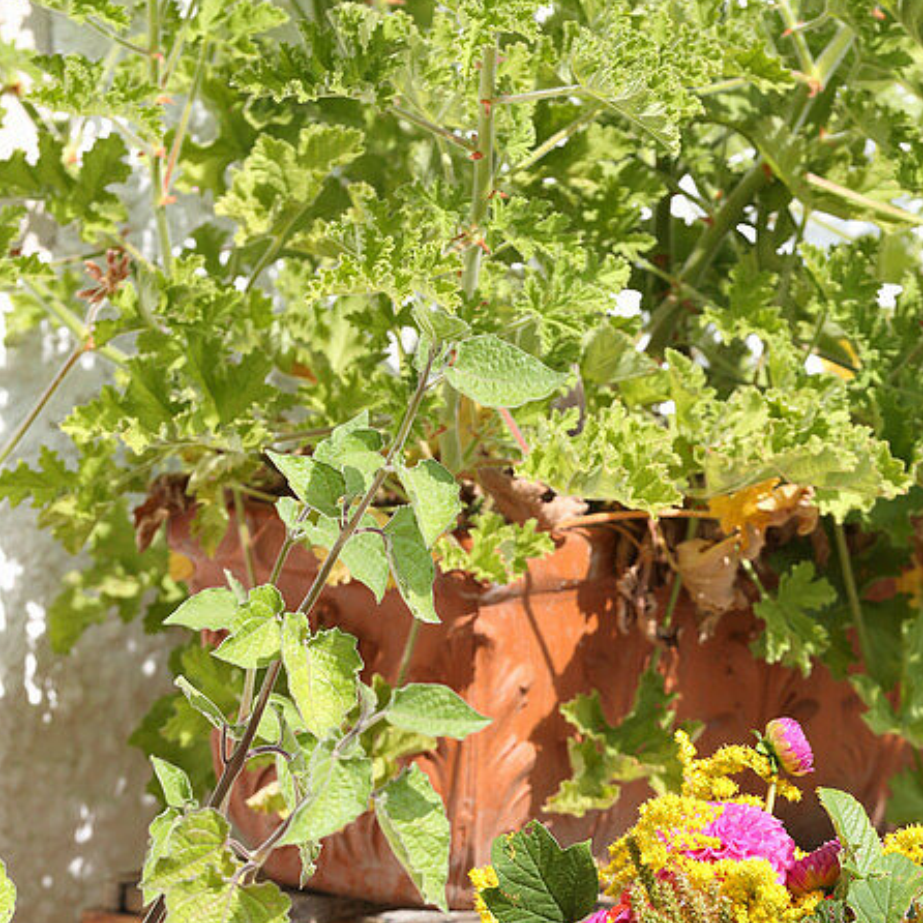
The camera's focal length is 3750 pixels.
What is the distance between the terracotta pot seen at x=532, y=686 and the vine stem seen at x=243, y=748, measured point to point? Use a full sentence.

The distance of the terracotta pot seen at x=532, y=686 from the vine stem seen at x=243, y=748 is about 1.0 feet.

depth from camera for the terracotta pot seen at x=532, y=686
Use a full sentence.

The distance from the camera to the terracotta pot seen at x=532, y=686 is 6.1 feet.

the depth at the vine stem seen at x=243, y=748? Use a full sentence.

In camera coordinates, the vine stem seen at x=243, y=748 has a depth of 5.2 feet.

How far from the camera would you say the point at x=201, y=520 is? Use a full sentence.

The point at x=201, y=520 is at a depth of 6.1 feet.

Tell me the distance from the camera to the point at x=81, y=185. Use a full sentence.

The estimated depth of the point at x=81, y=185 from the camera is 6.0 feet.

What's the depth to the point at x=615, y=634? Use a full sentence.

The point at x=615, y=634 sits 6.2 feet from the camera.

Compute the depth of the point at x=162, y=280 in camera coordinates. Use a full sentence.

Looking through the camera, the point at x=162, y=280 is about 5.9 feet away.

